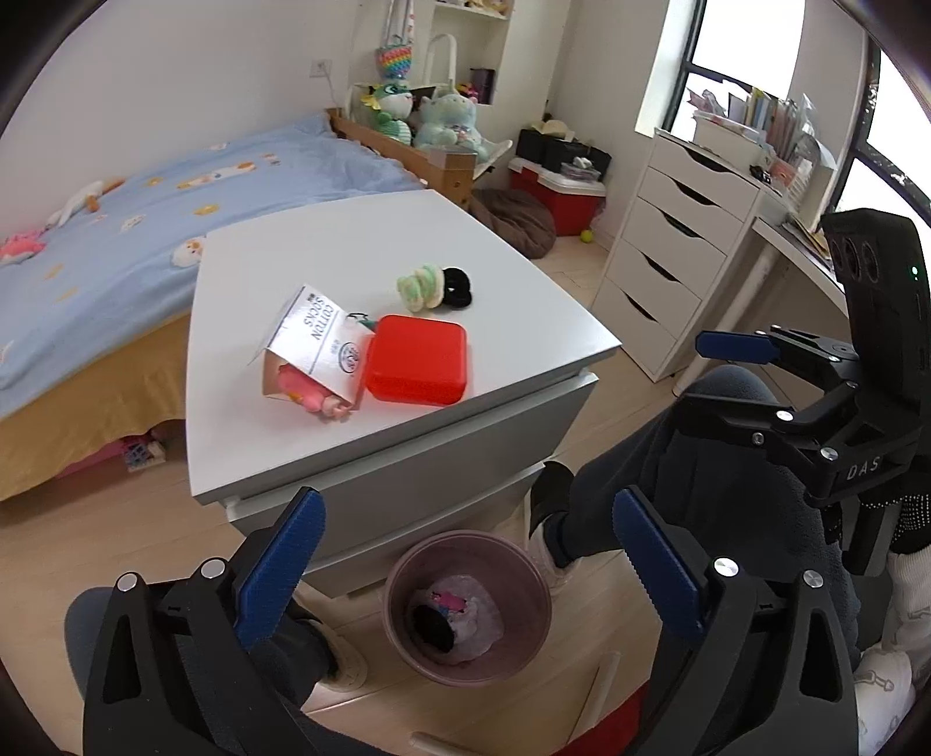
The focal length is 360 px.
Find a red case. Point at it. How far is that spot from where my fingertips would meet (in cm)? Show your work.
Where the fingertips would meet: at (469, 487), depth ≈ 13.1 cm
Red case: at (415, 363), depth ≈ 21.6 cm
Ahead = object depth − fingertip depth = 21.6 − 13.1 = 8.5 cm
Right of the fingertips ≈ -3.3 cm
Down from the fingertips ≈ -5.4 cm
Distance = √(ahead² + right² + down²) = √(8.5² + (-3.3)² + (-5.4)²) = 10.6 cm
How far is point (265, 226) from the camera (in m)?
0.36
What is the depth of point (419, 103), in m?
1.08
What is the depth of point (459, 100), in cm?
99.9
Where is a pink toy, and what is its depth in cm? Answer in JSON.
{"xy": [302, 389], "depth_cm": 19.2}
